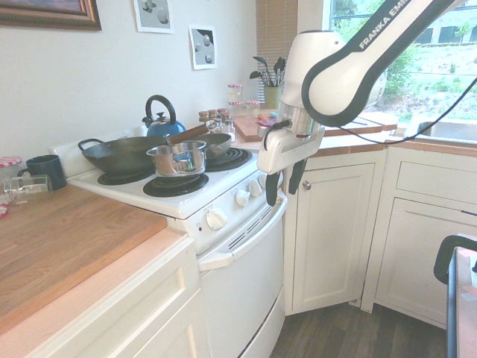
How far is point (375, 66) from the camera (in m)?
0.390
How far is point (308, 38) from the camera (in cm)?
50.0
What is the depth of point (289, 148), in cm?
57.9
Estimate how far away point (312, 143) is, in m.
0.649
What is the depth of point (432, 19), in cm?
35.6
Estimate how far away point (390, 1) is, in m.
0.369
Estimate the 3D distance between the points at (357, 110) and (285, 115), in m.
0.161
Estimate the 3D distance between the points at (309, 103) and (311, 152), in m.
0.225
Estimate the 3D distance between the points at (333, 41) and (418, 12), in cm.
15.5
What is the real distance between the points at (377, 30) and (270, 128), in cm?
21.9
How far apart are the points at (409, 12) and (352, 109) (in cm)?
13.0
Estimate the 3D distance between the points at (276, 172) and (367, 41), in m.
0.280
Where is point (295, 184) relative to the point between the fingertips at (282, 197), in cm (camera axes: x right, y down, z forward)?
3.4, -2.9, 1.4
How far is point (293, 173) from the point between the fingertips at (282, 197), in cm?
6.3
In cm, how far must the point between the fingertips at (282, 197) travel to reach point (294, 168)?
7.3
